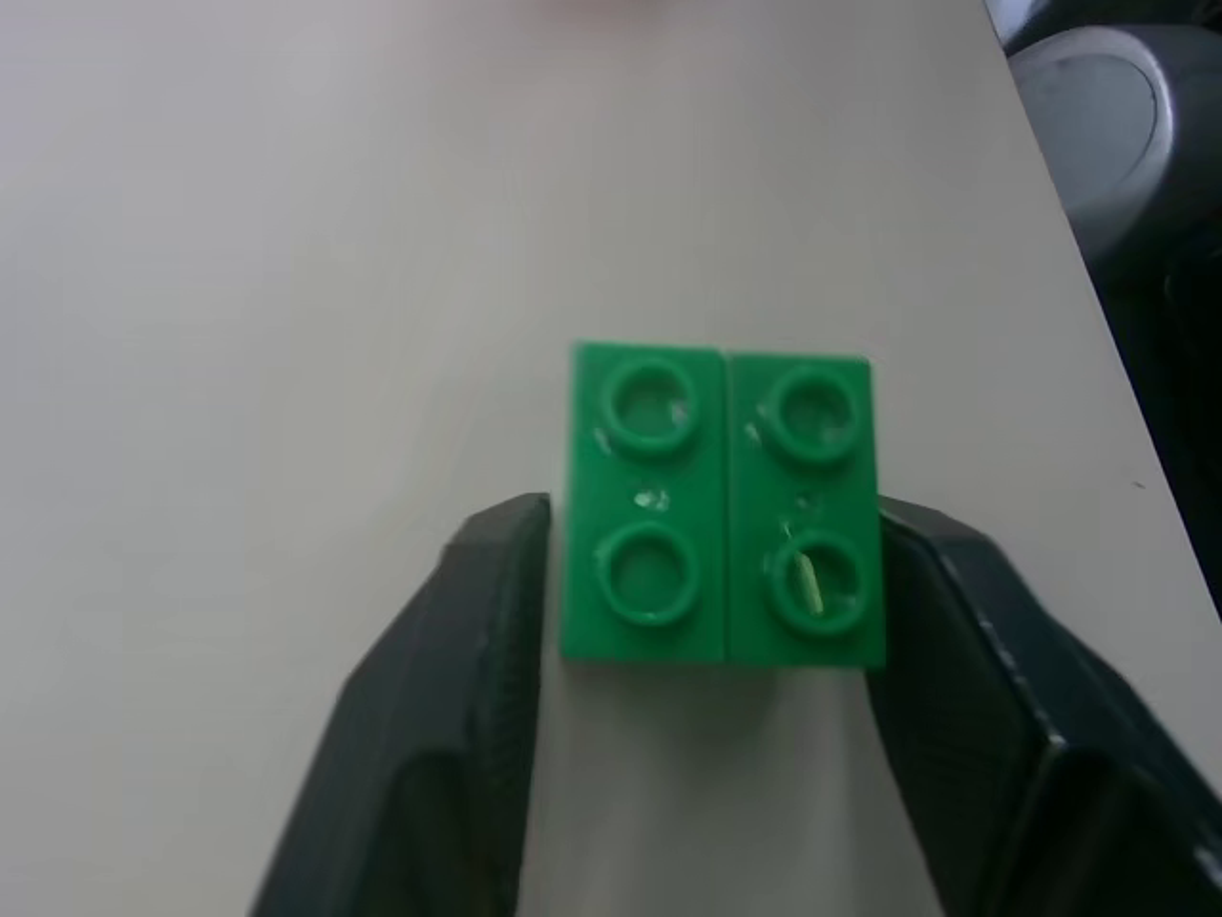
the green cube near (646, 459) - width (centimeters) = 1.7
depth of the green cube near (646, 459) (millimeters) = 82
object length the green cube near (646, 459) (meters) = 0.033
